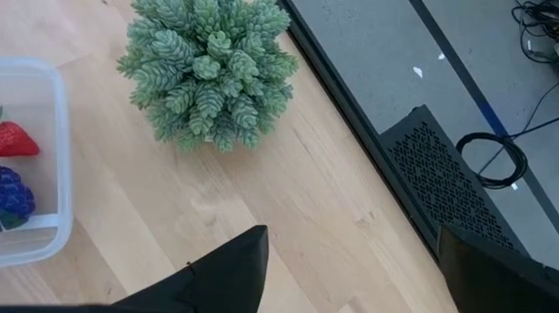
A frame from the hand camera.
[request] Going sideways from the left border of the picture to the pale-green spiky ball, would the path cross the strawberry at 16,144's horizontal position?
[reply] yes
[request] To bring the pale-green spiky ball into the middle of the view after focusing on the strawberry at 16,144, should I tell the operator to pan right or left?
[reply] right
